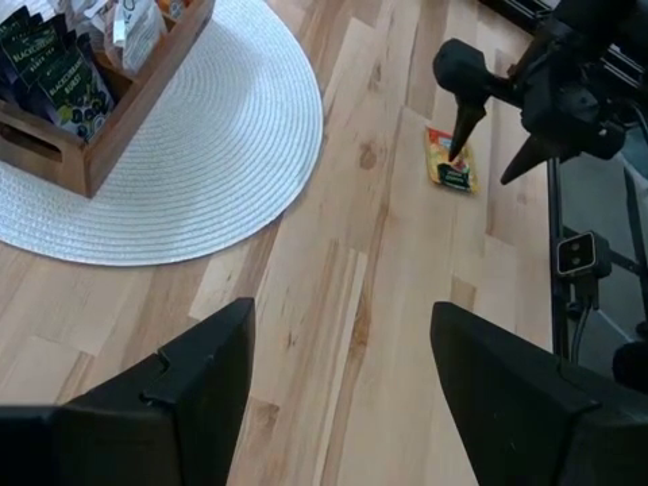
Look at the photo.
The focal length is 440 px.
Operator: Tell me the horizontal and vertical moves to align the end effector with the brown wooden tray at 20,139. Round it.
Robot: Left by 0.20 metres and up by 0.02 metres.
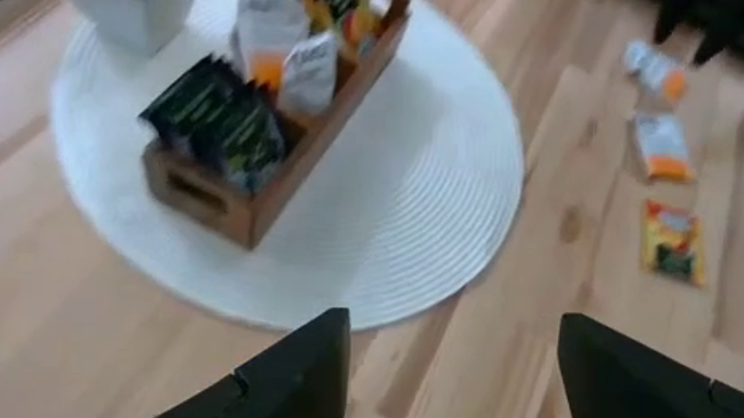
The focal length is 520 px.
Operator: Tell me the horizontal and vertical moves to align the end effector with the white sachet at 307,84. Round it.
Robot: Left by 0.09 metres and up by 0.04 metres.
